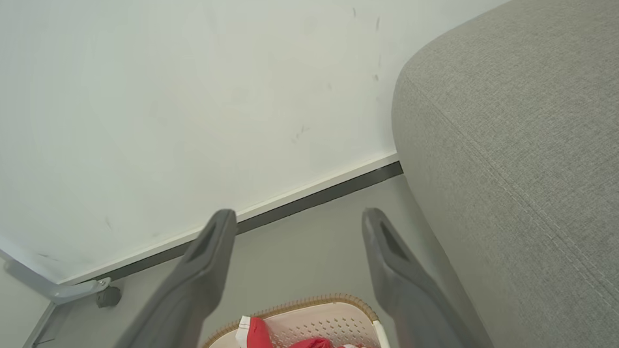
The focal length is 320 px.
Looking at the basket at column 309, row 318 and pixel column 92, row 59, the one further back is pixel column 92, row 59.
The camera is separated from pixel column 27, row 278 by 81.6 centimeters.
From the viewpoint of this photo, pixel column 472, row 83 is 34.4 centimeters away.
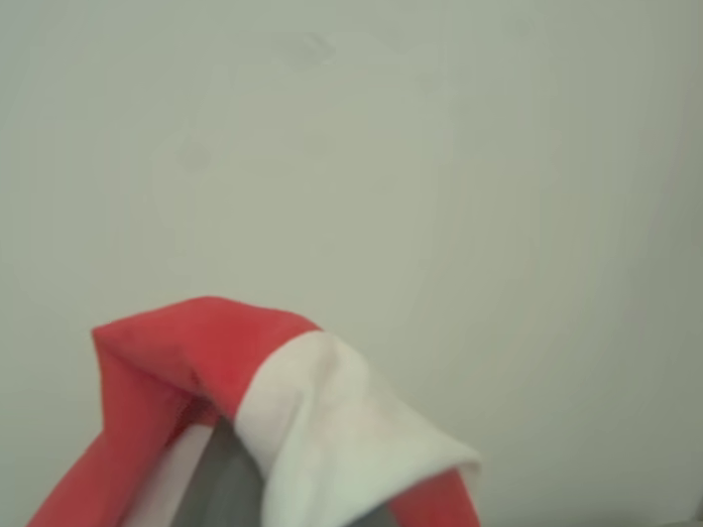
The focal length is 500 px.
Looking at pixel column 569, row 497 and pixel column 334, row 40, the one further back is pixel column 569, row 497.
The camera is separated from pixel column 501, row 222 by 54.5 centimeters.
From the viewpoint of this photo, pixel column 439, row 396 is 57.7 centimeters away.
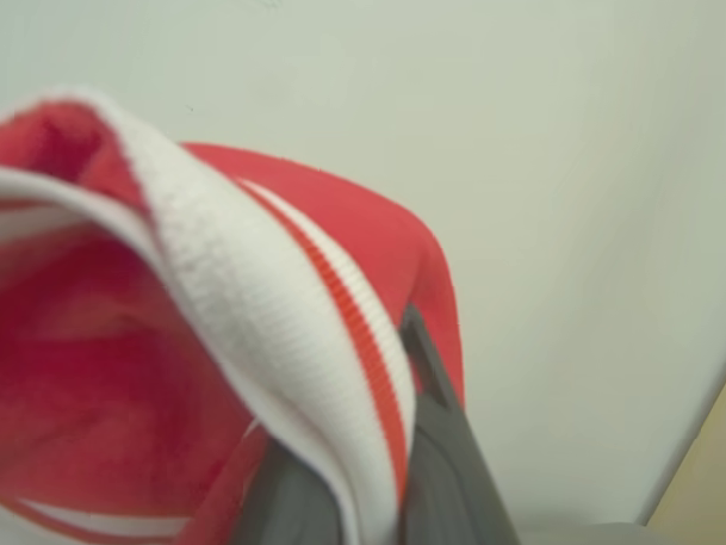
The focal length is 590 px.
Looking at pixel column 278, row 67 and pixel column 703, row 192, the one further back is pixel column 703, row 192.
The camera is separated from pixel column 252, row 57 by 41.2 centimeters.
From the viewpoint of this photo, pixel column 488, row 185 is 51.1 centimeters away.
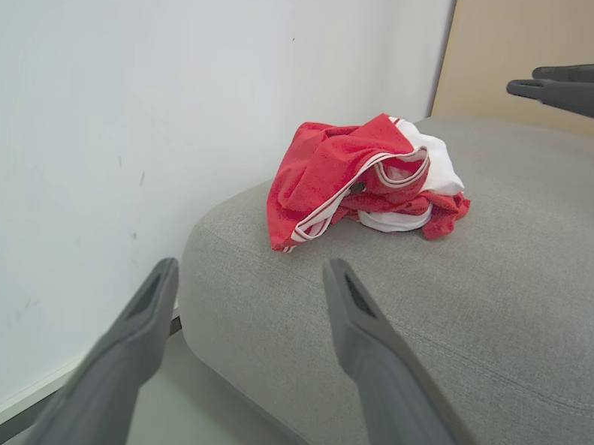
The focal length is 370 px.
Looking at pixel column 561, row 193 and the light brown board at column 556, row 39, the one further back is the light brown board at column 556, row 39.
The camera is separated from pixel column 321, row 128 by 48.1 centimeters.
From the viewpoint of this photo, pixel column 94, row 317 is 56.3 centimeters away.
